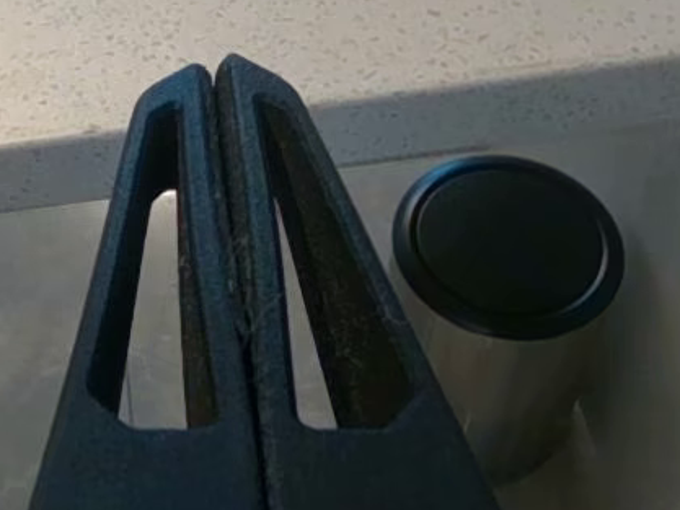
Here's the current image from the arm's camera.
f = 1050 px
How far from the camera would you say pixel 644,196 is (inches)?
38.5 inches
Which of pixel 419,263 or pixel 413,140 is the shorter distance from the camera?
pixel 413,140
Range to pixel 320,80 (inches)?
15.4 inches
